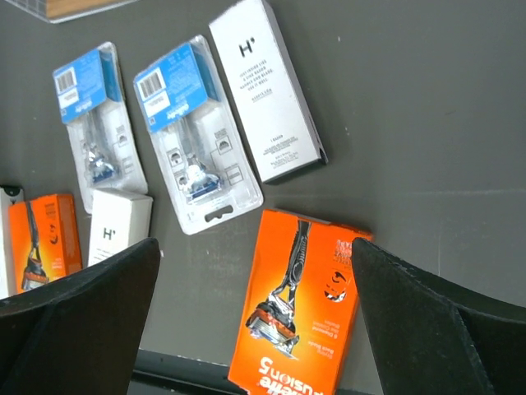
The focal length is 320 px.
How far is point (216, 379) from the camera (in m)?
0.357
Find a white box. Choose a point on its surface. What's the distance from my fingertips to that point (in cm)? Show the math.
Where the fingertips would meet: pixel (254, 244), depth ≈ 14.9 cm
White box: pixel (274, 114), depth ≈ 28.2 cm
Forward = object depth − fingertip depth = 28.2 − 14.9 = 13.3 cm
Right of the fingertips ≈ 1.4 cm
Down from the fingertips ≈ -9.5 cm
Distance = √(forward² + right² + down²) = √(13.3² + 1.4² + (-9.5)²) = 16.4 cm
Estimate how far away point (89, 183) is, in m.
0.412
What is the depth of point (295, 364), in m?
0.292
